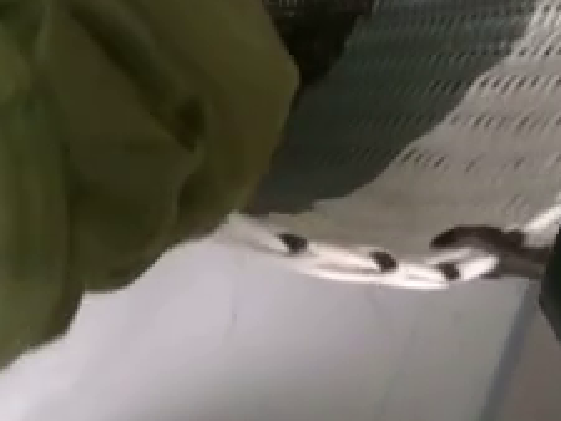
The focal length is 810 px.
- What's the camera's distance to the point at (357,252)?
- 27.4 cm
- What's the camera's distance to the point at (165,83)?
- 18.5 cm
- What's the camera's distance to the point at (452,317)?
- 94.6 cm
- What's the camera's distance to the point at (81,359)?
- 70.1 cm
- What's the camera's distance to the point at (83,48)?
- 17.3 cm
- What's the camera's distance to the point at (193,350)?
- 76.4 cm
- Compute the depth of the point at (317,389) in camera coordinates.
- 85.1 cm
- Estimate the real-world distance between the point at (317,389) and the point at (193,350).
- 16.1 cm
